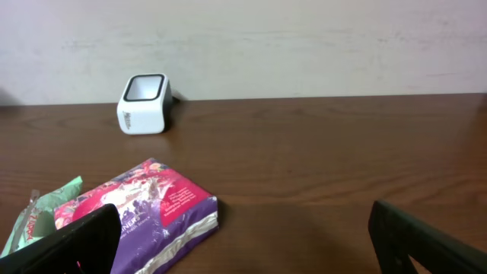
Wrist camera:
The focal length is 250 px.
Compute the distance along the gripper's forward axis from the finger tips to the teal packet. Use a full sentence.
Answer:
To be level with the teal packet, the gripper must still advance 4.5 in.
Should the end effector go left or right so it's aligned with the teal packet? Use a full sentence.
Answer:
With respect to the fingers, the teal packet is located on the left.
